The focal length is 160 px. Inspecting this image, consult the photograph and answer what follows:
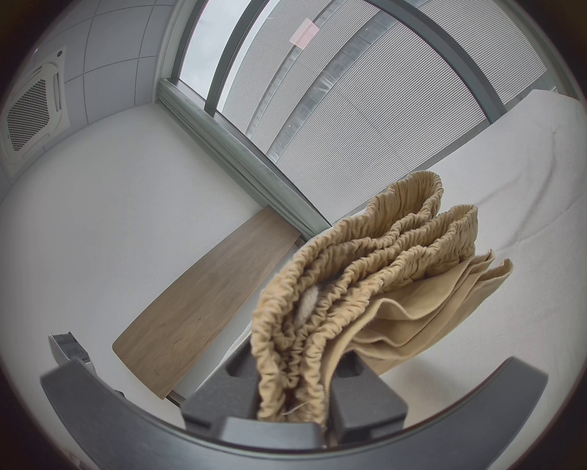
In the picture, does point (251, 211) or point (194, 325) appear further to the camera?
point (251, 211)

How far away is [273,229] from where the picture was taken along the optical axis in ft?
4.165

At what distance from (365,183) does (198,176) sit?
1294 mm

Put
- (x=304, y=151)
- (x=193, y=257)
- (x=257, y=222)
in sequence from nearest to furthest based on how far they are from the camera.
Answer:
1. (x=193, y=257)
2. (x=304, y=151)
3. (x=257, y=222)

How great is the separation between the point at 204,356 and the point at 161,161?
146.7 cm

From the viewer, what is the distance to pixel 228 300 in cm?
87.8

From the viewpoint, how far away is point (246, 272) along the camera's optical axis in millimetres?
1013

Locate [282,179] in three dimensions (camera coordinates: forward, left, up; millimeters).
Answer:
(1201, 74, 441)

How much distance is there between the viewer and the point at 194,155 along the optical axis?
121.4 cm

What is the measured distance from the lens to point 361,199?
1.040 m

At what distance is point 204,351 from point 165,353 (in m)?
0.217

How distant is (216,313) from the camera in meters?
0.809

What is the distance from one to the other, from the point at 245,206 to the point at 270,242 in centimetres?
39.8

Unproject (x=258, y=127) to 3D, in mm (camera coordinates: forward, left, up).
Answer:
(1132, 276, 891)

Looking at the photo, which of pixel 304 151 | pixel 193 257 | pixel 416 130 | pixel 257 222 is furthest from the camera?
pixel 257 222

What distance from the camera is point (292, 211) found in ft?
4.123

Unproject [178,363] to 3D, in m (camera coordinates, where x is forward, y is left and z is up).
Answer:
(0.576, 0.602, -0.670)

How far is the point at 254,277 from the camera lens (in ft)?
3.356

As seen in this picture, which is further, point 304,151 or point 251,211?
point 251,211

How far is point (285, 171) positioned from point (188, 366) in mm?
1467

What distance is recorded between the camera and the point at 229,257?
1.001 metres

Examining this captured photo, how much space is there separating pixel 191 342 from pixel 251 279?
1.720ft
